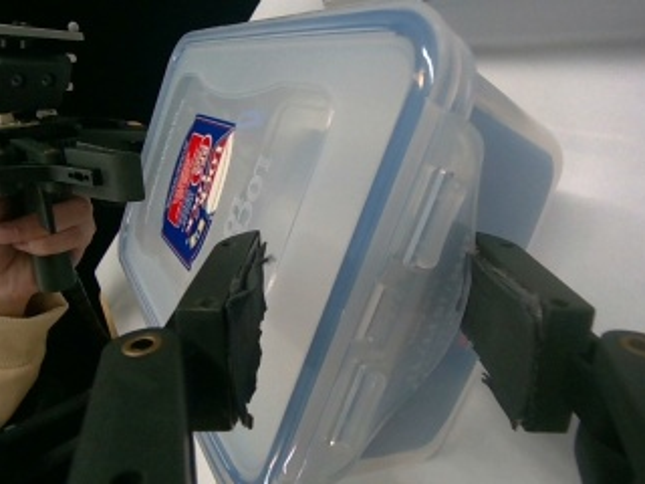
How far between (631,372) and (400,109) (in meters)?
0.056

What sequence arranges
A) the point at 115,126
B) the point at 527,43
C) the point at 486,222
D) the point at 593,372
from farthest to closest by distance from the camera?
the point at 115,126 → the point at 527,43 → the point at 486,222 → the point at 593,372

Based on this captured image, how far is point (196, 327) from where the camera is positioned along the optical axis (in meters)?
0.070

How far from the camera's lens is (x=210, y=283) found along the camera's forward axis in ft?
0.250

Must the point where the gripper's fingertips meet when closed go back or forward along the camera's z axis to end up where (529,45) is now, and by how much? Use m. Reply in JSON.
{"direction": "forward", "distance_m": 0.070}

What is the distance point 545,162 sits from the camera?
116mm

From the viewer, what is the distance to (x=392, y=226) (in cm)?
8.1

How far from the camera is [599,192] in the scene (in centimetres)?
13.8

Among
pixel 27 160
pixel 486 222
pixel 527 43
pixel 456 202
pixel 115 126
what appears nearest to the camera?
pixel 456 202

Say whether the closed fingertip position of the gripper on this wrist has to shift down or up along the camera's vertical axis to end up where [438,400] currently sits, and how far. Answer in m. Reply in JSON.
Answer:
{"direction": "down", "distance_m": 0.039}

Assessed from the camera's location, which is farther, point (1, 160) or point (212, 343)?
point (1, 160)

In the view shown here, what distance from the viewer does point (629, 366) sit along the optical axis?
0.061 meters

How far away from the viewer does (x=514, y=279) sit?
0.254ft

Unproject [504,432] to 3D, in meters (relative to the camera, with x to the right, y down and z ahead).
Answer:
(0.054, 0.057, 0.130)

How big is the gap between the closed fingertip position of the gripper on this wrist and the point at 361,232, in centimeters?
3.2

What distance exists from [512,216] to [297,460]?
0.269 feet

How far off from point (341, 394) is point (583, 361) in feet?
0.143

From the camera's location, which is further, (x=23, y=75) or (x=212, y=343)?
(x=23, y=75)

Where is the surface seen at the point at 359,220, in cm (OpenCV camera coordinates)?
(0.7, -0.4, 8.3)

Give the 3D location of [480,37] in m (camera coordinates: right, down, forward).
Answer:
(0.075, -0.097, 0.205)

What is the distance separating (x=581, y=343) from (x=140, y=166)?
202 millimetres

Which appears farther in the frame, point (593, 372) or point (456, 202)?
point (456, 202)

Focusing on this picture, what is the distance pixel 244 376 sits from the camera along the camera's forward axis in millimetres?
78

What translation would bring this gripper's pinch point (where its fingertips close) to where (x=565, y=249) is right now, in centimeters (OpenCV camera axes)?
(6.8, -0.4, 2.6)

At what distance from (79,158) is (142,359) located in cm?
19.0

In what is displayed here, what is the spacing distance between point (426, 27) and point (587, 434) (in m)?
0.074

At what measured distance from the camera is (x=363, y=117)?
92 mm
